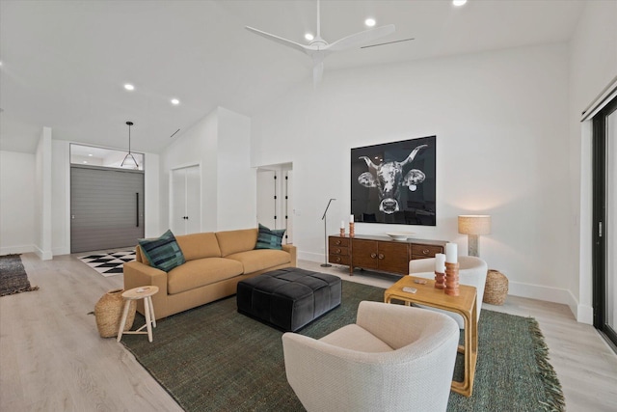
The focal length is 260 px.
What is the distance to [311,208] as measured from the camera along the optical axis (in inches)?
219

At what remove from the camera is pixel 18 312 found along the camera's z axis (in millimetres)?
3039

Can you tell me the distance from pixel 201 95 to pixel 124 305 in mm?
4476

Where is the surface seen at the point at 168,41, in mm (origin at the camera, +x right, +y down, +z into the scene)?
(-2146, -2523, 4012)

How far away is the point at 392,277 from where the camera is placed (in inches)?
171

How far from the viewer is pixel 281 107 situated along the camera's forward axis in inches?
237

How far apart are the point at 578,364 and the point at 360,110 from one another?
4.27 m

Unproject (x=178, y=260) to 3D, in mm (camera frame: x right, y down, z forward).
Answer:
(-1556, 660, 3146)

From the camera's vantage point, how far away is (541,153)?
10.9 ft

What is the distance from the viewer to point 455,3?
2811 mm

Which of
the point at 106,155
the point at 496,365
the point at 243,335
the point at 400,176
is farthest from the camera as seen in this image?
the point at 106,155

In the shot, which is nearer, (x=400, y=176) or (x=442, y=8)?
(x=442, y=8)

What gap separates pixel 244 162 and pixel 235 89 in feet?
5.56

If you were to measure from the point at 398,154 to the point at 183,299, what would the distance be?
379cm

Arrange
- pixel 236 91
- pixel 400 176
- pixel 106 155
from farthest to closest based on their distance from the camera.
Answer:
pixel 106 155, pixel 236 91, pixel 400 176

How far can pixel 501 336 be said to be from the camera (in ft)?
7.97

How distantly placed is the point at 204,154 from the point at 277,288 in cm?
467

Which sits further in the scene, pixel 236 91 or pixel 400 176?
pixel 236 91

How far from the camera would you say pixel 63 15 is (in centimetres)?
338

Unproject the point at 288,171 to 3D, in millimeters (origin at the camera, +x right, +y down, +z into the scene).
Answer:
(-584, -1025, 7742)

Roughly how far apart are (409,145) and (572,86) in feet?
6.35

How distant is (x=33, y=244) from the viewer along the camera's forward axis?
6906 millimetres
